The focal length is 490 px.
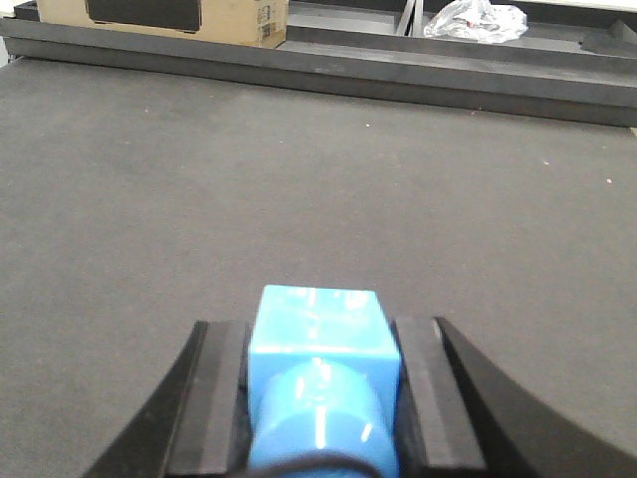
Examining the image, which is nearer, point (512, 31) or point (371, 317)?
point (371, 317)

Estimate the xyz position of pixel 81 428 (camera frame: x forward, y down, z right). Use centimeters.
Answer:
(41.8, 17.3, -19.9)

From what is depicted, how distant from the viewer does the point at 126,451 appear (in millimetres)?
78

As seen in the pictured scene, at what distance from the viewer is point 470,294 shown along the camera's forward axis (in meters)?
0.571

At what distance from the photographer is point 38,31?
1.020 m

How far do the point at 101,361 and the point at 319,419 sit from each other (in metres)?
0.447

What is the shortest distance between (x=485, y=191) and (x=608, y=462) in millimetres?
714

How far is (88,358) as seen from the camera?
47.5cm

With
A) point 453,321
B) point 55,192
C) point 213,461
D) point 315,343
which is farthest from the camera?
point 55,192

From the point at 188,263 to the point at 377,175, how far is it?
1.076 feet

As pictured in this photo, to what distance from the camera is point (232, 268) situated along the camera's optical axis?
0.585 metres

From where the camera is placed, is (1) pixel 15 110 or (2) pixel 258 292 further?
(1) pixel 15 110

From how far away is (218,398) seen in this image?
0.091m

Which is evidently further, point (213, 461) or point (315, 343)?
point (315, 343)

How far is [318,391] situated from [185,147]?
76.2cm

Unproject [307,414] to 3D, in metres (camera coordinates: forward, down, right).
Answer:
(0.088, 0.034, -0.002)

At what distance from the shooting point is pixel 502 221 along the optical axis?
68.8 centimetres

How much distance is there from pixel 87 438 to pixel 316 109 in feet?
2.272

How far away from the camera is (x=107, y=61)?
1044 mm

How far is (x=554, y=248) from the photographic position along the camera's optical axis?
0.646 meters

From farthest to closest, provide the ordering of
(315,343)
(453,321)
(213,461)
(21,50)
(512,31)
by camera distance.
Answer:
1. (512,31)
2. (21,50)
3. (453,321)
4. (315,343)
5. (213,461)

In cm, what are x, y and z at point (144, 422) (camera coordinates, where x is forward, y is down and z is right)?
(8.5, 3.4, -3.0)

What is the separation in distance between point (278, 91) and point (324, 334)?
0.943 m
